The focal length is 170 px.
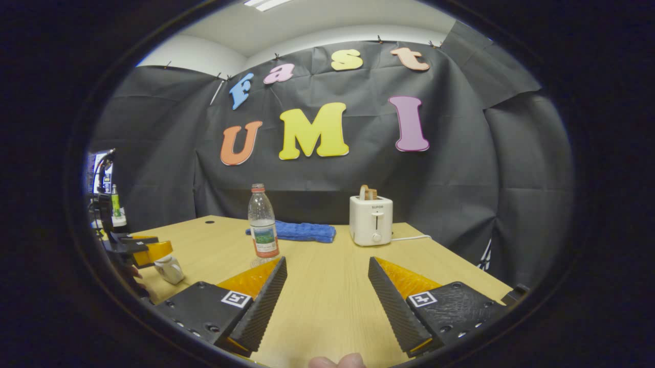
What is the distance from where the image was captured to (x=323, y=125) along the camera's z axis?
29.51 inches

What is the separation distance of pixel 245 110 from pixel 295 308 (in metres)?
1.236

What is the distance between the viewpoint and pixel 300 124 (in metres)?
0.790

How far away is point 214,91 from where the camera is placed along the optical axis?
3.521 feet

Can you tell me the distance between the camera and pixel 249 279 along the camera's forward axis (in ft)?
0.312

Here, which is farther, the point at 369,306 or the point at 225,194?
the point at 225,194

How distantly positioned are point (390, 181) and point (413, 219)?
22.5cm

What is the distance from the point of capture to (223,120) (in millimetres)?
975

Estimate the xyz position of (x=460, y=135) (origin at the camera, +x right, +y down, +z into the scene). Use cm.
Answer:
(57.7, -26.4, 51.5)

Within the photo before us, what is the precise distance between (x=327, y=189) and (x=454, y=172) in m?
0.570

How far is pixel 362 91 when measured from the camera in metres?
0.706

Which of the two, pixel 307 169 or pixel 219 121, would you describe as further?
pixel 219 121

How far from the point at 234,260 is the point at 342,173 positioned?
1.855ft

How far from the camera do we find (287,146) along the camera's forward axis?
0.802m

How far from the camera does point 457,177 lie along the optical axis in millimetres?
532

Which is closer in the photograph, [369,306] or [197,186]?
[369,306]

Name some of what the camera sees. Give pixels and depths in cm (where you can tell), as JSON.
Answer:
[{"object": "teapot", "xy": [169, 269]}, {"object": "bottle", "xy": [262, 222], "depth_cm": 34.8}]

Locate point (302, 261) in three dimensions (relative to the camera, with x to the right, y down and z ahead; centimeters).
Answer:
(-7.2, 22.6, 40.3)
